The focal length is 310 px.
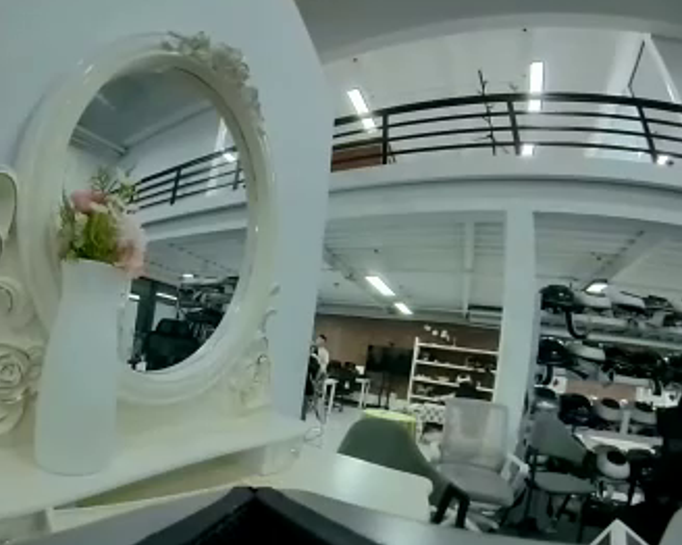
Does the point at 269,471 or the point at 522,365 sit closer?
the point at 269,471

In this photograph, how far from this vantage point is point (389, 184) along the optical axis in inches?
104.80

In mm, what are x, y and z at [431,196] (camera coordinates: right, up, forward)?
(720, 603, 2589)

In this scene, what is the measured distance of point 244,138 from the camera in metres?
0.645

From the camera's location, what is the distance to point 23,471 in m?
0.167

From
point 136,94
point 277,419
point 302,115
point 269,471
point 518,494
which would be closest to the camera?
point 136,94

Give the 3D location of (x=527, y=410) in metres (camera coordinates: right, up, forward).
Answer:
(1.406, -0.926, 2.112)

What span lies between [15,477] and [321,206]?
1.001m

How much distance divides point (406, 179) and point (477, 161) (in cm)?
56.8

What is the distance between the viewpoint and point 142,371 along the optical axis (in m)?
0.399

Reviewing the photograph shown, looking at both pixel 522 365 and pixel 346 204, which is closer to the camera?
pixel 522 365

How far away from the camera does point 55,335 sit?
23.0cm

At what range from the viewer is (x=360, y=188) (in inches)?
108.46

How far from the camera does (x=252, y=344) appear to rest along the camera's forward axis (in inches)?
25.20

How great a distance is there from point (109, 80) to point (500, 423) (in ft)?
7.756

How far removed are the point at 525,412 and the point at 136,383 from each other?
2544 millimetres

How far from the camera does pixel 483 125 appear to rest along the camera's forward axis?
2.910 m
